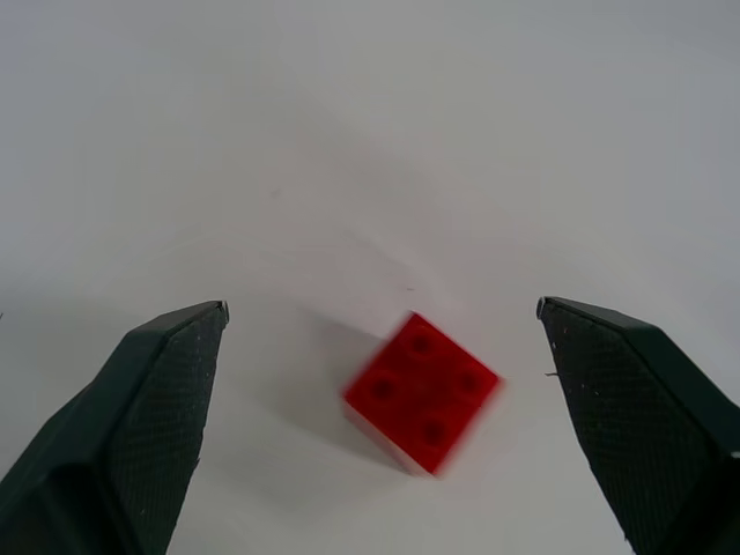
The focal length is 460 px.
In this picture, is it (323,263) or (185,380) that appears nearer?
(185,380)

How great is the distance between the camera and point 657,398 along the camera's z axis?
2.56 inches

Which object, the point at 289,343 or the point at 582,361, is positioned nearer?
the point at 582,361

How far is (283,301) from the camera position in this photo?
16.9cm

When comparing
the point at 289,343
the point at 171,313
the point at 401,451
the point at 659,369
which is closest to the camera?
the point at 659,369

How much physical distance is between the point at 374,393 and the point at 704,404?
79mm

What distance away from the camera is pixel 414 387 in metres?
0.13

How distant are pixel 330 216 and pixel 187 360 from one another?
0.372 ft

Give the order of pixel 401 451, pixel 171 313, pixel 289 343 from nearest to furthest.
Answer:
pixel 171 313 → pixel 401 451 → pixel 289 343

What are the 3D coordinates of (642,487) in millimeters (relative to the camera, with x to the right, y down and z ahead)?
(42, 32, 68)

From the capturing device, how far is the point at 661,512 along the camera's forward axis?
64 mm

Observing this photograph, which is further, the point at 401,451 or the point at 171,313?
the point at 401,451

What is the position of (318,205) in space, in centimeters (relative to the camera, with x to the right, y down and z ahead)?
(-1.8, -2.9, 18.9)

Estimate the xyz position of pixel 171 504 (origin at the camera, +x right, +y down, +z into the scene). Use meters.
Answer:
(-0.031, 0.037, 0.073)

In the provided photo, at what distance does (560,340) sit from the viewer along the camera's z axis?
96mm

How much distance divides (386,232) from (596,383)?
113 mm

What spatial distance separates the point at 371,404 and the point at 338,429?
0.088ft

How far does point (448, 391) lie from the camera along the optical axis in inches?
4.90

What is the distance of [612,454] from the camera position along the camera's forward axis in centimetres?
7.6

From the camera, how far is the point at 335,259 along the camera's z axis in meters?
0.18

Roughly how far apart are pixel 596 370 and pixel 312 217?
129 millimetres

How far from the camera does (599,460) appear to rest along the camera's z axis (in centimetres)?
7.9
